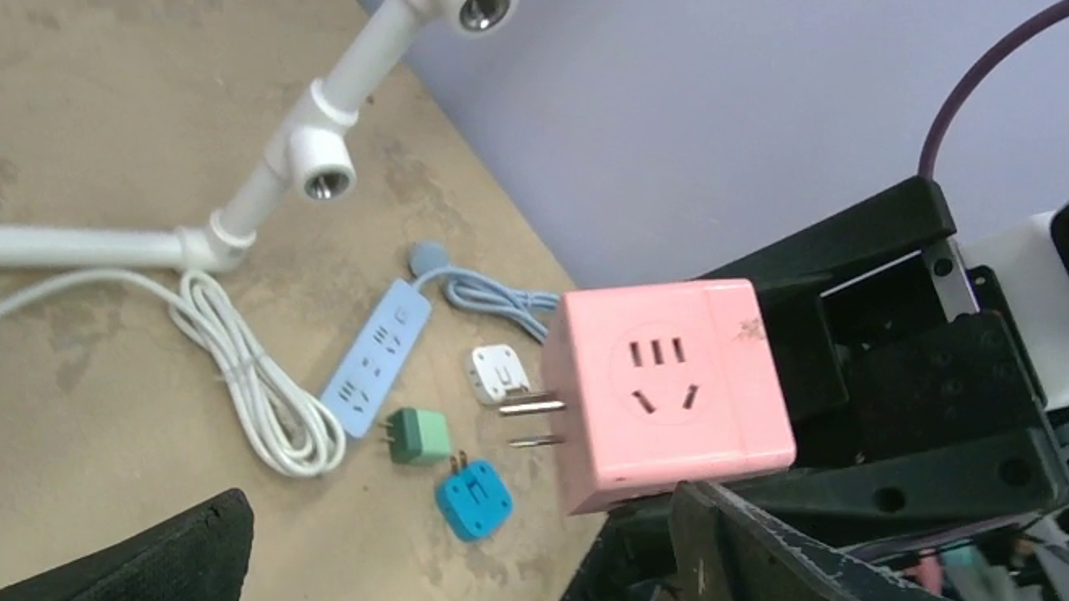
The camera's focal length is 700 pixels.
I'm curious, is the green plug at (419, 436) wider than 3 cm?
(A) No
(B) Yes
(B)
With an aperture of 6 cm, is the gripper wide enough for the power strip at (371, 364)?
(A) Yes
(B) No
(A)
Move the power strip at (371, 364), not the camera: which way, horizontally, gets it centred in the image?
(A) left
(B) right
(B)
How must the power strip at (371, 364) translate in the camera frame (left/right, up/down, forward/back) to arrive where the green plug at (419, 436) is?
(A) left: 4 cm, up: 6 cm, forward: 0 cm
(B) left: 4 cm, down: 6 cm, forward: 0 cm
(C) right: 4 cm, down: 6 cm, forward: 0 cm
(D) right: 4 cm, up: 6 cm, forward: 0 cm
(C)
